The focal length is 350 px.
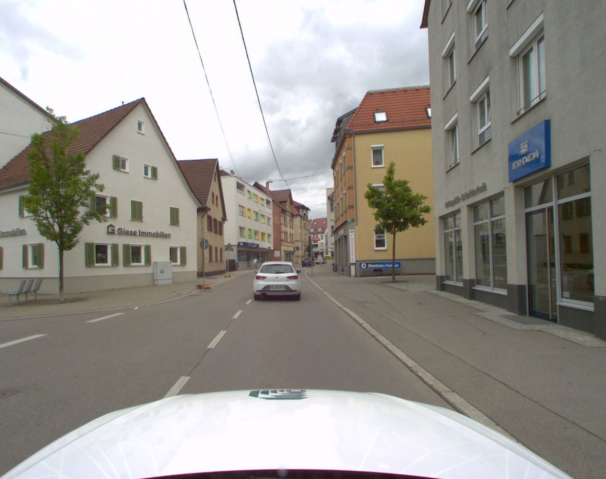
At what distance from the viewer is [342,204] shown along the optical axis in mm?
31692

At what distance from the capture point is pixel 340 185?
3269cm

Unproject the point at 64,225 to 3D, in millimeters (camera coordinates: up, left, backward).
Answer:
(538, 9400, -13018)

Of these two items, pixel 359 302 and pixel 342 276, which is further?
pixel 342 276

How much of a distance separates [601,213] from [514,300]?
3273mm

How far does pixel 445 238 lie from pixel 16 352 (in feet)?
45.1

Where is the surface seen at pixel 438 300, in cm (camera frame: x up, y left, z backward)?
(-194, -430, -1161)

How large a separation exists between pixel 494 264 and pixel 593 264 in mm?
4201

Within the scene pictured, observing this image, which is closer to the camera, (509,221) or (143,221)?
(509,221)

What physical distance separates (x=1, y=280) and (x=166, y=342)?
17.3 meters

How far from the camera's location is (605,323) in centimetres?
588

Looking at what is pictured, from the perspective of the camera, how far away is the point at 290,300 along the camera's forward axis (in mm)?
13051

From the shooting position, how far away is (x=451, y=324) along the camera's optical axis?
7.47 m

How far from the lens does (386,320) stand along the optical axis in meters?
8.14

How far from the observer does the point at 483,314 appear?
869cm

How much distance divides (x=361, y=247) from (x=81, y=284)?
1887 centimetres

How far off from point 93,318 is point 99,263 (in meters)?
9.76

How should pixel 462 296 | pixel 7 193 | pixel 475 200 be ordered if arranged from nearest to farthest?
pixel 475 200, pixel 462 296, pixel 7 193

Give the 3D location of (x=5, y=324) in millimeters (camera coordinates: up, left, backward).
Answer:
(-2171, 7668, -8299)

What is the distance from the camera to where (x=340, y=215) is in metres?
32.7

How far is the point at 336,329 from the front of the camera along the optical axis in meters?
7.62

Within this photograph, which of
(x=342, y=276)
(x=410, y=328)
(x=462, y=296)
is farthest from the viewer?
(x=342, y=276)
